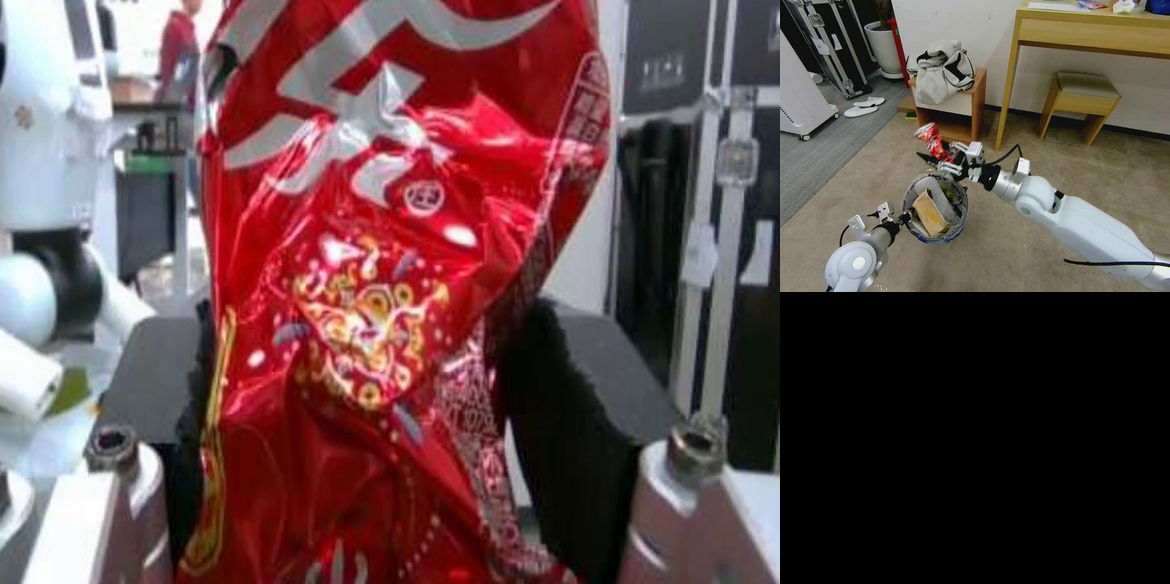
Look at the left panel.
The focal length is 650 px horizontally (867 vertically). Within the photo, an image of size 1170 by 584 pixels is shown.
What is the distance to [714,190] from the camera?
5.117 feet

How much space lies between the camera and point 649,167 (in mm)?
2265

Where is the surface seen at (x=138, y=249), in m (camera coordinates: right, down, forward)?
(-1.112, -0.140, 2.753)

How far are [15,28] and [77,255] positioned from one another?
0.331 meters

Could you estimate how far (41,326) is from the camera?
1088 mm

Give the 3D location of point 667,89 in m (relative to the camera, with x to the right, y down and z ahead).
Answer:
(1.073, -0.593, 2.712)

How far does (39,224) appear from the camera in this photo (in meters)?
1.124

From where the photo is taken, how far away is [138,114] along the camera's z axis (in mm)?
2013

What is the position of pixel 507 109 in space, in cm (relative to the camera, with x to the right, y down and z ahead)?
(2.0, -2.4, 11.6)

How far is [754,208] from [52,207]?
147.3cm

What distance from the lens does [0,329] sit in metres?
1.037

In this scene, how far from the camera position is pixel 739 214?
1546mm

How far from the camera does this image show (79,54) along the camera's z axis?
1.139 metres

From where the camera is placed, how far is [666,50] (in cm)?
271.1

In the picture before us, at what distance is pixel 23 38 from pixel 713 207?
145.3 centimetres
